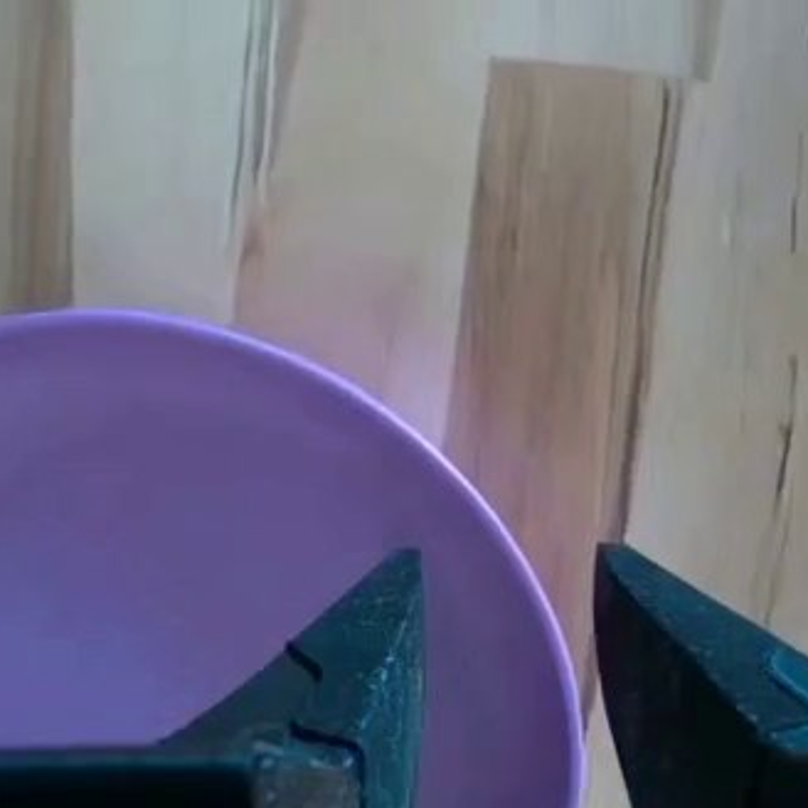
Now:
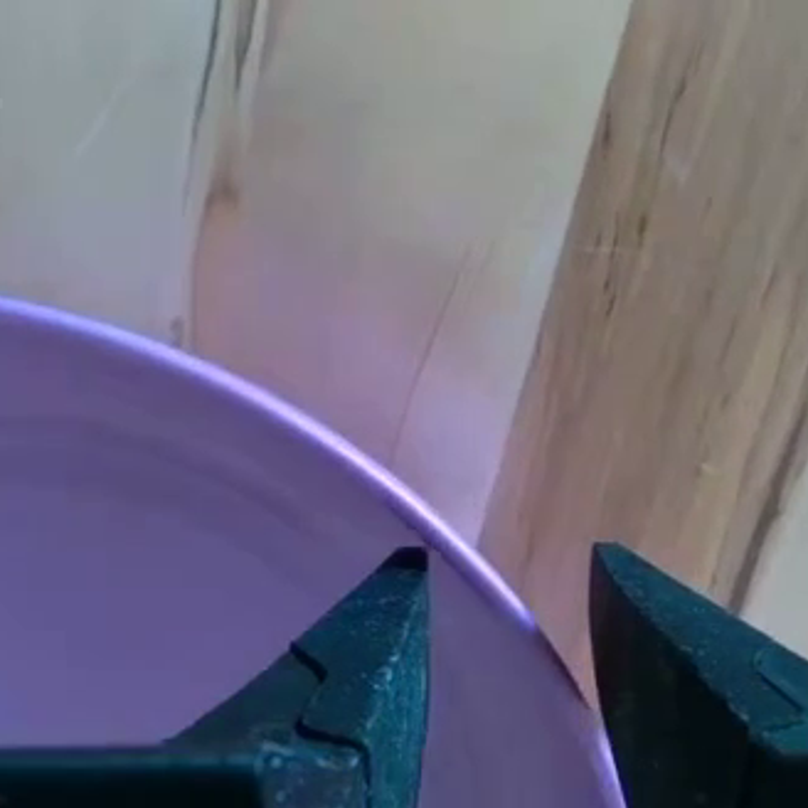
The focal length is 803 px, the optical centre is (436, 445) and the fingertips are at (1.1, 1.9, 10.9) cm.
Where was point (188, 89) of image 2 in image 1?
[226, 179]
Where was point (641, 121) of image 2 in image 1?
[502, 180]
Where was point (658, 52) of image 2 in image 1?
[505, 139]
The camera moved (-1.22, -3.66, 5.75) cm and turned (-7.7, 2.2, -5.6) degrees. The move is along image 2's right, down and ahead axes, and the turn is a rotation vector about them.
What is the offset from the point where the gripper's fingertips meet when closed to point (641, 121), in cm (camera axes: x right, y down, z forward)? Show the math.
In image 1: (502, 180)
Lens distortion: small
Without the rotation = (502, 180) rotated by (7.7, -2.2, 5.6) degrees = (506, 62)
Shift in x = 506 − 641 = -135 px
Pixels from centre = 506 − 436 = 70 px
Depth = (focal length × move right − pixels from centre × move ahead) ÷ shift = (803 × (-1.22) − 70 × 5.75) ÷ (-135) = (-979.66 − 402.5) ÷ (-135) = -1382.16 ÷ (-135) = 10.2 cm
Right of the camera = (x − centre x) × depth ÷ focal length = (641 − 436) × 10.2 ÷ 803 = 2.6 cm
Down from the camera = (y − centre y) × depth ÷ focal length = (121 − 445) × 10.2 ÷ 803 = -4.1 cm
Offset = (right, down, depth) − fingertips = (2.6, -4.1, 10.2) − (1.1, 1.9, 10.9) = (1.5, -6.0, -0.7) cm
Between the fingers? no
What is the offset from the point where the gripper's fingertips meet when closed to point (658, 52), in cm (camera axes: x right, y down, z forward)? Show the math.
In image 1: (505, 139)
Lens distortion: small
Without the rotation = (505, 139) rotated by (7.7, -2.2, 5.6) degrees = (514, 17)
Shift in x = 514 − 658 = -144 px
Pixels from centre = 514 − 436 = 78 px
Depth = (focal length × move right − pixels from centre × move ahead) ÷ shift = (803 × (-1.22) − 78 × 5.75) ÷ (-144) = (-979.66 − 448.5) ÷ (-144) = -1428.16 ÷ (-144) = 9.9 cm
Right of the camera = (x − centre x) × depth ÷ focal length = (658 − 436) × 9.9 ÷ 803 = 2.7 cm
Down from the camera = (y − centre y) × depth ÷ focal length = (52 − 445) × 9.9 ÷ 803 = -4.8 cm
Offset = (right, down, depth) − fingertips = (2.7, -4.8, 9.9) − (1.1, 1.9, 10.9) = (1.6, -6.7, -1.0) cm
Between the fingers? no
